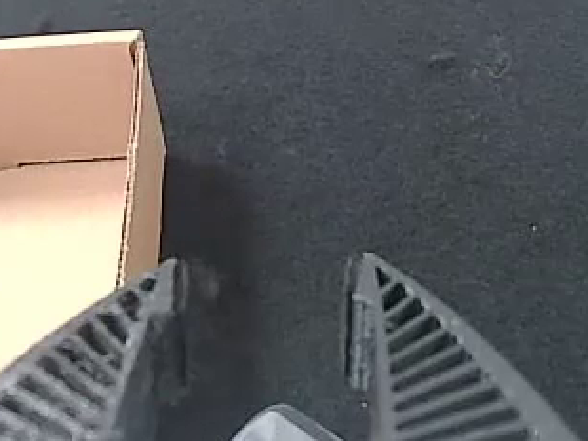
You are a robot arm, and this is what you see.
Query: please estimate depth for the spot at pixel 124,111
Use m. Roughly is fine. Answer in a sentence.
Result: The distance from the camera to the spot at pixel 124,111 is 0.27 meters.
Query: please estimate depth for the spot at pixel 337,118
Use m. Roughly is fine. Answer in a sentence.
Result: The distance from the camera to the spot at pixel 337,118 is 0.30 meters.
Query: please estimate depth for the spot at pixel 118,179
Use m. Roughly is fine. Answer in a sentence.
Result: The distance from the camera to the spot at pixel 118,179 is 0.28 meters.
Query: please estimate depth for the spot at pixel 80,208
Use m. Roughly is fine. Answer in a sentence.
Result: The distance from the camera to the spot at pixel 80,208 is 0.28 meters.
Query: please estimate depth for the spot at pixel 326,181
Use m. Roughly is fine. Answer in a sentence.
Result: The distance from the camera to the spot at pixel 326,181 is 0.28 meters.
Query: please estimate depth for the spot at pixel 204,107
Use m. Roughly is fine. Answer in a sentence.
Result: The distance from the camera to the spot at pixel 204,107 is 0.30 meters.
